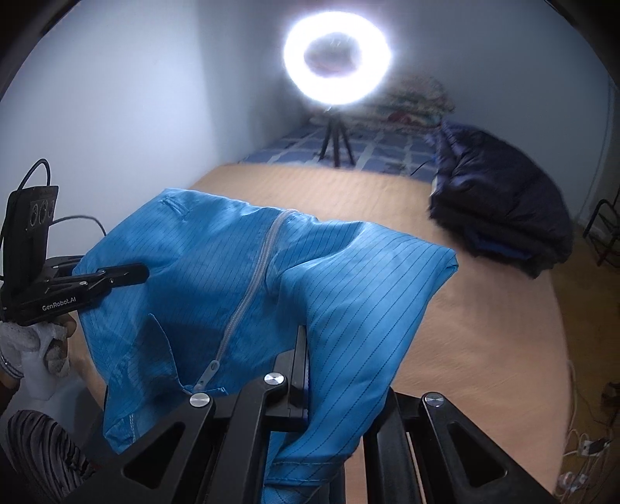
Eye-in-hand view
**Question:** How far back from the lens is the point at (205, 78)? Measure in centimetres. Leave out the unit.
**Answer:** 51.8

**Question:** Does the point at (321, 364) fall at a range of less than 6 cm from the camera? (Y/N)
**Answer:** N

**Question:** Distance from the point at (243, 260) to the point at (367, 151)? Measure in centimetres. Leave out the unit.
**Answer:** 74.1

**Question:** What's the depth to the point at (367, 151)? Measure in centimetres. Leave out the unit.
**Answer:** 75.4

